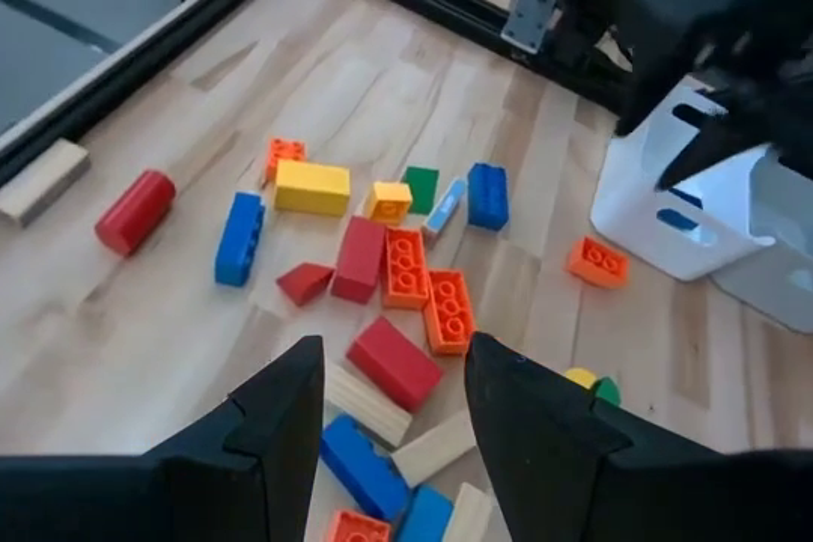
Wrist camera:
[request] To reach the wooden block located at (39,182), does the red block located at (384,354) need to go left or right, judging by the image?
[reply] Left.
[request] As the image shows it, is the wooden block located at (39,182) left or right of the blue brick located at (371,481)?
[reply] Left.
[request] Is the orange brick located at (405,264) located at a straight-line distance of at most 20 centimetres from the gripper's fingertips?
[reply] No.
[request] In this photo, would you say the orange brick located at (405,264) is down or up from the blue brick located at (371,481)?
[reply] Up.
[request] The direction from the blue brick located at (371,481) to the red block located at (384,354) in the image: down or up?
[reply] Up.
